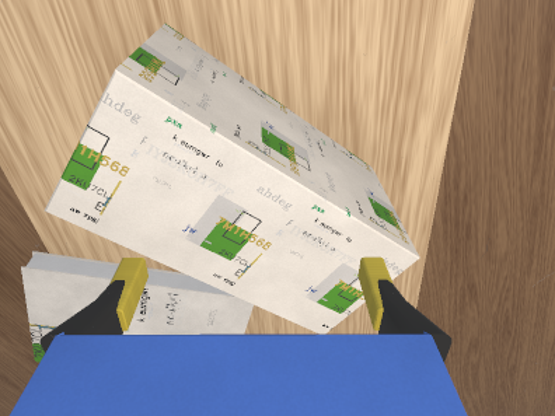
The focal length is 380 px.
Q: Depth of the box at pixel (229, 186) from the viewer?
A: ~0.161m
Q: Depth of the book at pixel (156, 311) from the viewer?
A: ~0.319m
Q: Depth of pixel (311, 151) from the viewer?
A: ~0.205m
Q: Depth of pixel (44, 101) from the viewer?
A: ~0.227m
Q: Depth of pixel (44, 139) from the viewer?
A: ~0.242m
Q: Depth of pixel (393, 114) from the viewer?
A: ~0.245m
